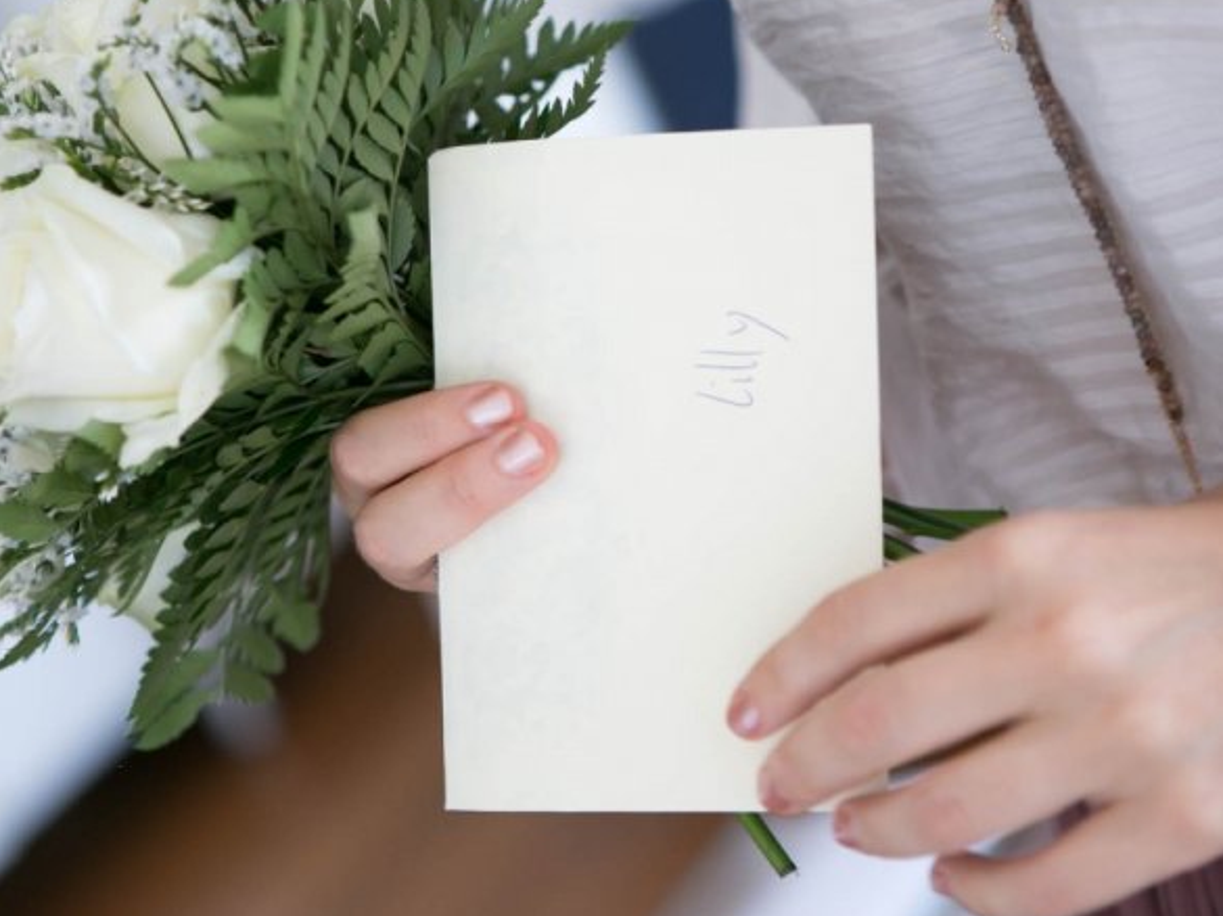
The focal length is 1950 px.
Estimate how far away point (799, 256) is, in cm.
47.6
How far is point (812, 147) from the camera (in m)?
0.475
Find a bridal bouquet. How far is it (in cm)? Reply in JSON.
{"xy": [216, 262], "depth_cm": 44.8}
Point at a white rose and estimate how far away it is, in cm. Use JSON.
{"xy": [74, 300], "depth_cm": 44.3}
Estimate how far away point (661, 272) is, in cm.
48.0
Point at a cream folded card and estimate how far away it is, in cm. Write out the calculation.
Pixel: (657, 448)
Endpoints: (594, 806), (701, 134)
Span in pixels = sqrt((701 - 594)^2 + (806 - 134)^2) = 680 px
True span: about 16.9 cm
Distance from the camera = focal length * true span / span in pixels = 1950 * 16.9 / 680 = 48.5 cm
